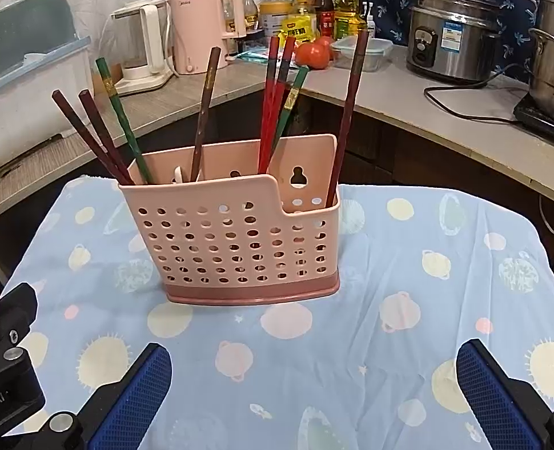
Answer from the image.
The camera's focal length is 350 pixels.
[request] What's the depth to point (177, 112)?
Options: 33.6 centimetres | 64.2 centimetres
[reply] 64.2 centimetres
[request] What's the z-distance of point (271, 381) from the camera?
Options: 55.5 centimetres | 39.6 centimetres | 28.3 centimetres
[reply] 28.3 centimetres
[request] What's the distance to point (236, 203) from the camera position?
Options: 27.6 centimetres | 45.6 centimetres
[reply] 27.6 centimetres
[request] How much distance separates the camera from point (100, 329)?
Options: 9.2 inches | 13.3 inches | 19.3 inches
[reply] 13.3 inches
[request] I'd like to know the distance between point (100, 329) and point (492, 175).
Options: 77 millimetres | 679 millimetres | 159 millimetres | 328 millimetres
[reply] 679 millimetres
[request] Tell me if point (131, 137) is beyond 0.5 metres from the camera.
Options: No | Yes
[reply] No
